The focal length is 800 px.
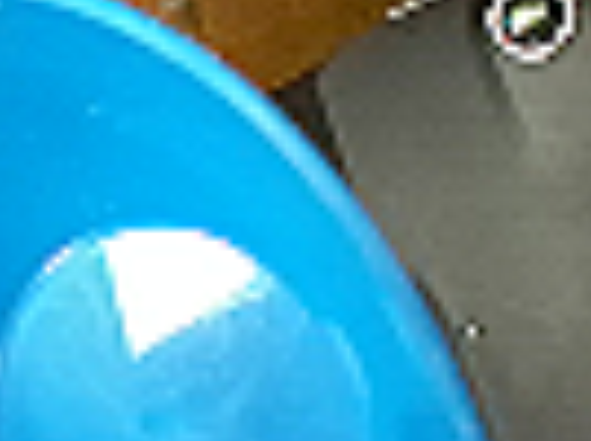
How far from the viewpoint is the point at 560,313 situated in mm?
503

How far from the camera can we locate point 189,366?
17.9 cm

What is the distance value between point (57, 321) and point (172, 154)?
0.200 ft

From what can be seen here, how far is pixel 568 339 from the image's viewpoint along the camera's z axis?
499mm

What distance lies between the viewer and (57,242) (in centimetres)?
19.0

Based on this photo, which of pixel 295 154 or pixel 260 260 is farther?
pixel 260 260

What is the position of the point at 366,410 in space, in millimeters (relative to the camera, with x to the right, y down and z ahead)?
(14, 36, 157)

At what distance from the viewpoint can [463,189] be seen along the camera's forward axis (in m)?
0.54

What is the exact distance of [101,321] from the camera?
0.619 feet

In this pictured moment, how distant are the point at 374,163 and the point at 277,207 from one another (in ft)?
1.44

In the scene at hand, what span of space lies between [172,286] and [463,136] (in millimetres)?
392

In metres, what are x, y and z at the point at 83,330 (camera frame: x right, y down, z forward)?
(-0.050, 0.026, 0.191)

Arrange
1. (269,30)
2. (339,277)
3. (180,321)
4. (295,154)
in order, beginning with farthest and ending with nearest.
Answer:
(269,30) > (180,321) > (339,277) > (295,154)

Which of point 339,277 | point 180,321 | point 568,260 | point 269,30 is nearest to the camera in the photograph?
point 339,277

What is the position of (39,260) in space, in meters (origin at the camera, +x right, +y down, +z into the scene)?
(-0.061, 0.009, 0.193)

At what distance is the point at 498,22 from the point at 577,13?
4.9 cm

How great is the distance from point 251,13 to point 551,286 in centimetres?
58.1

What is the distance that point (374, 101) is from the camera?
57.9 centimetres

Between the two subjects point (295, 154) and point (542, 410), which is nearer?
point (295, 154)

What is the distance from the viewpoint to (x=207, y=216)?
16.9cm

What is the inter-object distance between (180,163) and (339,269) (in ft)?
0.13

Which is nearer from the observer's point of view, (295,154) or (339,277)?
(295,154)

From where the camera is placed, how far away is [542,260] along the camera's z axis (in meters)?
0.51
